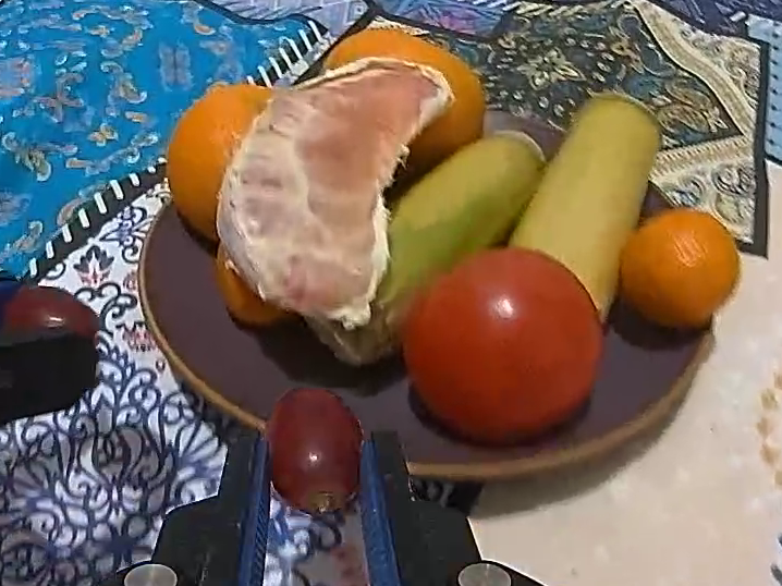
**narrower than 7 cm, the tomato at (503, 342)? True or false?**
true

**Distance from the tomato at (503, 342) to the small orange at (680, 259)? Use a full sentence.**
As the crow flies, the small orange at (680, 259) to the tomato at (503, 342) is 6.6 cm.

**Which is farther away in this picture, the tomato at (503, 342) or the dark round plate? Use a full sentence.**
Between the tomato at (503, 342) and the dark round plate, the one lying at greater depth is the dark round plate.

